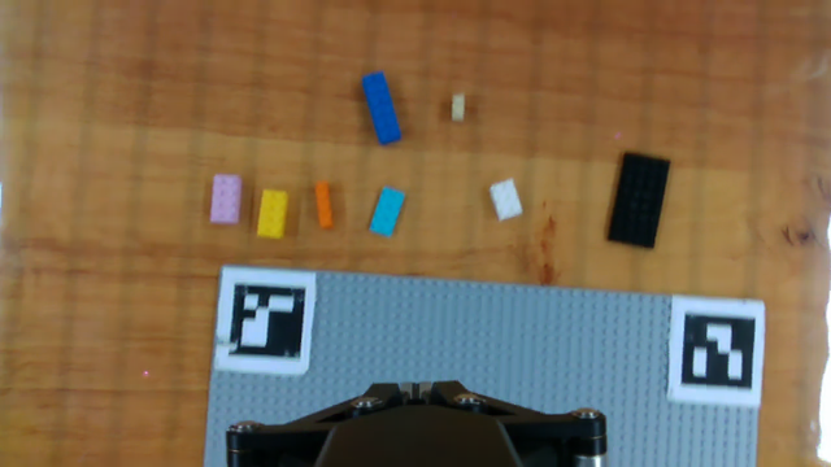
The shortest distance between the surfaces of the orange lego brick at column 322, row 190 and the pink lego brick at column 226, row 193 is 53 millimeters.
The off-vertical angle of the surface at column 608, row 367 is 88°.
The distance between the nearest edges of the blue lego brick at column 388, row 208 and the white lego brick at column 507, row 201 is 61 millimeters.
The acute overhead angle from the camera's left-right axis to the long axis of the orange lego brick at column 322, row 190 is 83°.
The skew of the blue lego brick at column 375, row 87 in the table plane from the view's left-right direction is 74°.
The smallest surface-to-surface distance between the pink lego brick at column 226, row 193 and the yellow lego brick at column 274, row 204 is 15 millimeters.
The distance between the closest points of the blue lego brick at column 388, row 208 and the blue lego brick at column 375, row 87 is 31 millimeters.
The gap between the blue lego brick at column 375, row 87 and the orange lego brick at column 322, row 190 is 47 millimeters.
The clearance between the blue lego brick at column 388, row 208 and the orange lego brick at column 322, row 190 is 25 millimeters.
